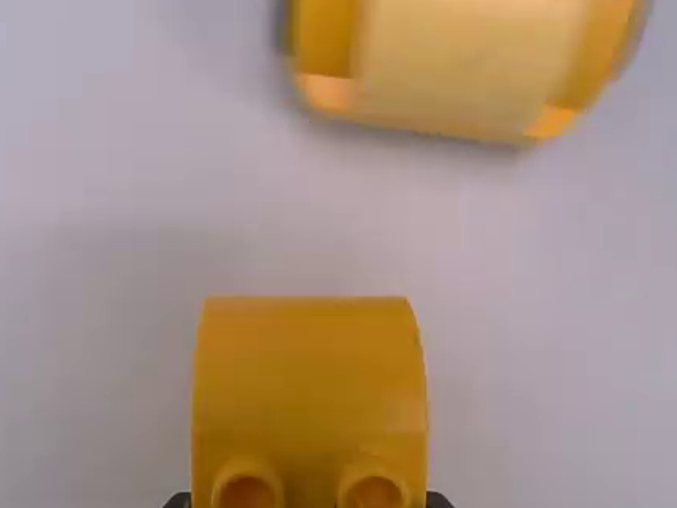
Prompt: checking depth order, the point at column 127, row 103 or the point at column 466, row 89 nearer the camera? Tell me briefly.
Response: The point at column 466, row 89.

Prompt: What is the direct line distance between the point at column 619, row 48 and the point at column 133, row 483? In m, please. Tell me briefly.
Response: It's about 0.126 metres.

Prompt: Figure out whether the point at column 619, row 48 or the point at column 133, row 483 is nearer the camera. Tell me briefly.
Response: I'd say the point at column 619, row 48.

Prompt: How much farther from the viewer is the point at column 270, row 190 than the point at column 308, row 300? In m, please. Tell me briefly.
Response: The point at column 270, row 190 is 0.033 metres farther back.

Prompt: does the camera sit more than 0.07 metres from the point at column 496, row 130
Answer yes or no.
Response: yes

